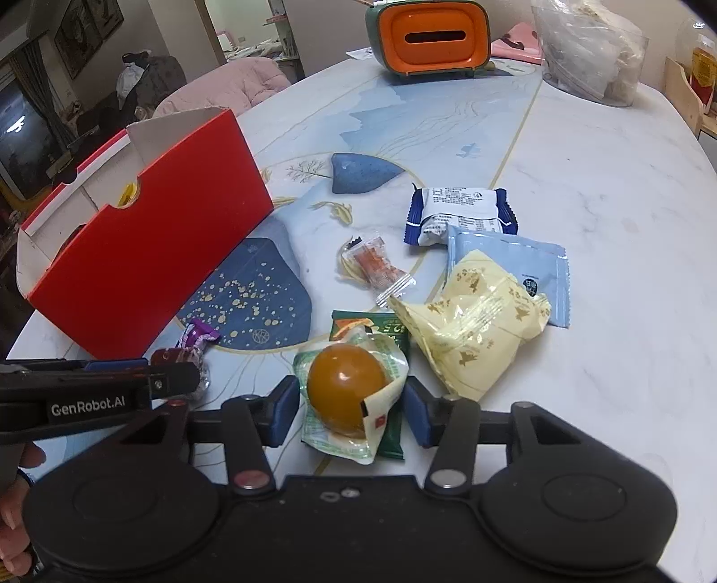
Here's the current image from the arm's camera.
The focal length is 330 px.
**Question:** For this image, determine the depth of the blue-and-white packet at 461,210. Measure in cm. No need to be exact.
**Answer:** about 23 centimeters

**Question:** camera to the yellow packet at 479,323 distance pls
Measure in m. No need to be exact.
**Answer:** about 0.15 meters

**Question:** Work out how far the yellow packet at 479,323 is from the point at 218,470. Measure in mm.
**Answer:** about 163 millimeters

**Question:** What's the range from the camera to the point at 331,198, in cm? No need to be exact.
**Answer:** about 29 centimeters

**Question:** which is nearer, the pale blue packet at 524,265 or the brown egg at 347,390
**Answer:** the brown egg

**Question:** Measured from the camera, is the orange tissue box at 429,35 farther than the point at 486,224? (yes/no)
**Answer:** yes

